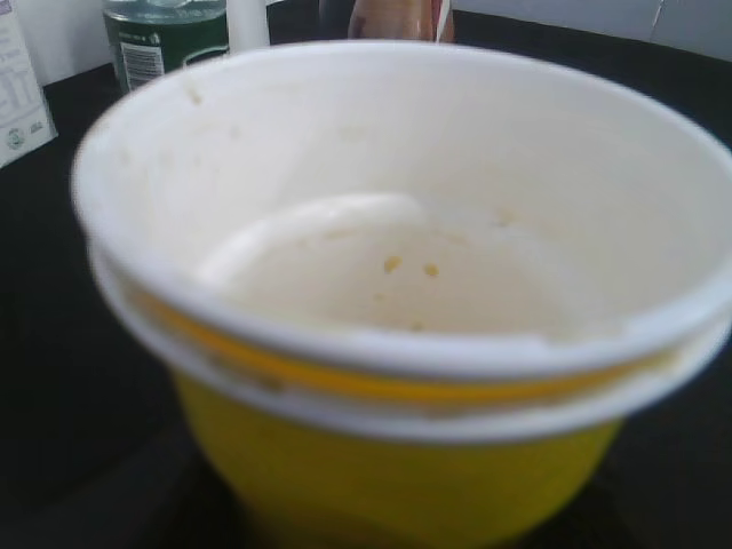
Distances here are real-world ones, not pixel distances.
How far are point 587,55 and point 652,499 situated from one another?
433mm

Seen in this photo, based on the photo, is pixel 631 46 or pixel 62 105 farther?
pixel 631 46

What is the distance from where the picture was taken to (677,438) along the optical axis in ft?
0.583

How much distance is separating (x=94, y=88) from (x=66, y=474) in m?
0.298

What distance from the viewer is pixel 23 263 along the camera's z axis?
9.03 inches

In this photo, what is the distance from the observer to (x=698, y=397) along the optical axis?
0.192m

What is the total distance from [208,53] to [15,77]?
0.103m

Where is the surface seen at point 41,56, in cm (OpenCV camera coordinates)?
(-21.7, -13.4, 38.0)

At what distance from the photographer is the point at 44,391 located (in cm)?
18.0

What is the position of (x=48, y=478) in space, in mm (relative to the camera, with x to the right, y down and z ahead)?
(-87, 61, 156)

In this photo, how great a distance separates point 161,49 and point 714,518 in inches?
11.01

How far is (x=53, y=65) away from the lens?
0.387 metres

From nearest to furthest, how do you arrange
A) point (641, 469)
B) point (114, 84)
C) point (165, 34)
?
point (641, 469) → point (165, 34) → point (114, 84)

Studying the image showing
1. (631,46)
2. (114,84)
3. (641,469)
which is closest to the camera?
(641,469)

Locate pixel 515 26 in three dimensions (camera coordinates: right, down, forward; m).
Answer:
(0.148, -0.227, 0.561)

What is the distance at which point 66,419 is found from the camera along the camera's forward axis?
0.564 feet

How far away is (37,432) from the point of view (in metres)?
0.168

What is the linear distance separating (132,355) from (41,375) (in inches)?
1.09

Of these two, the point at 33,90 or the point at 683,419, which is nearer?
the point at 683,419

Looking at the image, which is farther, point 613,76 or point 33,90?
point 613,76

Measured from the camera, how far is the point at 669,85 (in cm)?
44.7

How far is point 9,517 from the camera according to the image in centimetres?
14.7
